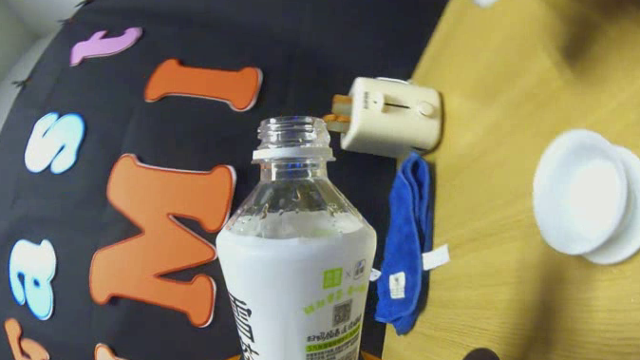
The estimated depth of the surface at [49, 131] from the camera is 656 mm.
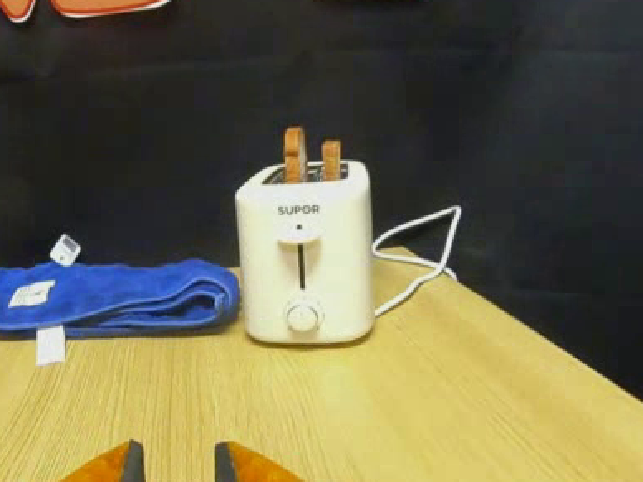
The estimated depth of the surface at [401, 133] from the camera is 655 mm.
